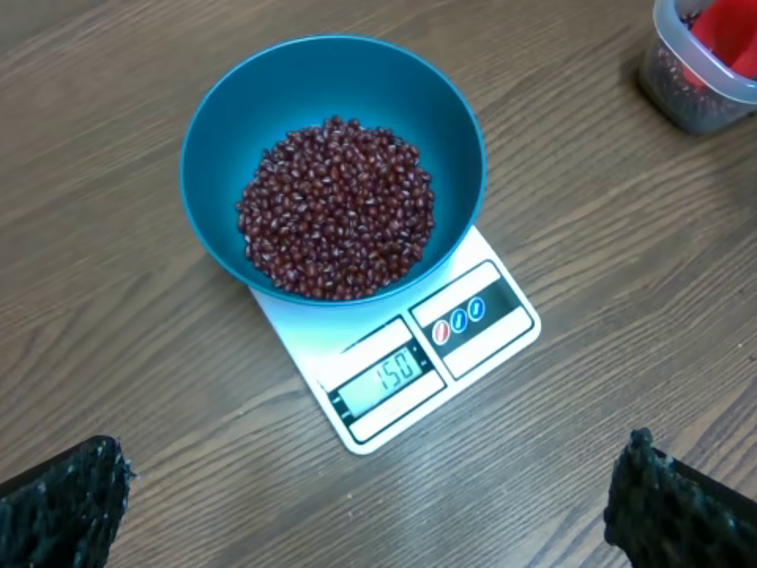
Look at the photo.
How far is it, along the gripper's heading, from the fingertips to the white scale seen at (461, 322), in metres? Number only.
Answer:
0.223
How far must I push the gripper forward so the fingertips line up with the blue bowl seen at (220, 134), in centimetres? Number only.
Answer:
24.4
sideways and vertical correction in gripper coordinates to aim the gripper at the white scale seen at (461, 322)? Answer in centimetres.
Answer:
right: 5.6 / down: 9.9
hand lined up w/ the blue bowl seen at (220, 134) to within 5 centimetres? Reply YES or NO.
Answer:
NO.
